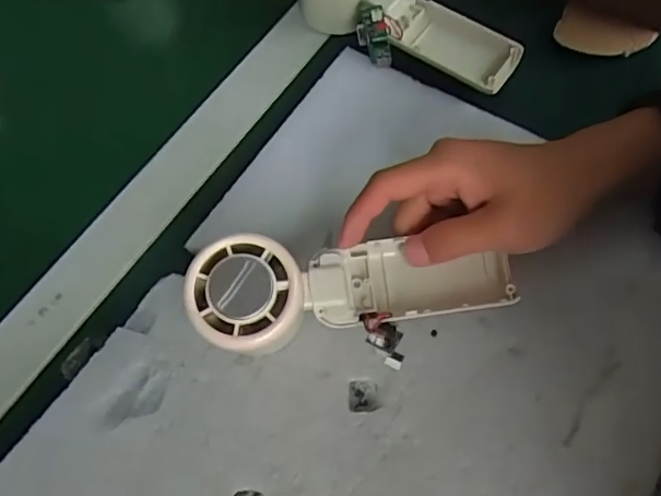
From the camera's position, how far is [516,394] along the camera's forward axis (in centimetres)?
31.5

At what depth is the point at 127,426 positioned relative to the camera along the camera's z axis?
0.33m

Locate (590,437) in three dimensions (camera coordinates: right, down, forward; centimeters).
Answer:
(13.1, 9.6, 30.3)

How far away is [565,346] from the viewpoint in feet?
1.05

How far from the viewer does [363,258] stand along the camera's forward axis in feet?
1.08

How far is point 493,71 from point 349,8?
10.8 centimetres

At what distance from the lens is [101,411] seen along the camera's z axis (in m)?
0.33

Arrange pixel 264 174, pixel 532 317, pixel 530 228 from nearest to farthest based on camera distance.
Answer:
pixel 530 228
pixel 532 317
pixel 264 174

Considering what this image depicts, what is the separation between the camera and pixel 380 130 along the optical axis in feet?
1.33

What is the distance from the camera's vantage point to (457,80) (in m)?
0.39

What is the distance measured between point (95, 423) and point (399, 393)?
0.522 feet

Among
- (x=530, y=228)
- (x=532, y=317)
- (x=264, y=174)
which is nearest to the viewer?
(x=530, y=228)

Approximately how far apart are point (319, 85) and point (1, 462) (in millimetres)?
277

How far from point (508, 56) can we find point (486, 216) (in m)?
0.15

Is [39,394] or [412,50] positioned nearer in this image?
[39,394]

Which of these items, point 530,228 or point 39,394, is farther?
point 39,394

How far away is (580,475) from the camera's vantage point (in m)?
0.30

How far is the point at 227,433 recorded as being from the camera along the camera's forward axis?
0.32m

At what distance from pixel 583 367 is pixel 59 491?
27.3cm

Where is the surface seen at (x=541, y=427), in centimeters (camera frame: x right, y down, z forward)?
(10.8, 9.1, 30.7)

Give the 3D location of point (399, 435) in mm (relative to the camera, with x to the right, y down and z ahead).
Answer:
(36, 96, 314)

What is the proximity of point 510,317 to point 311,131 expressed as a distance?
0.18 m

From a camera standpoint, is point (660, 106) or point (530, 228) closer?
point (530, 228)
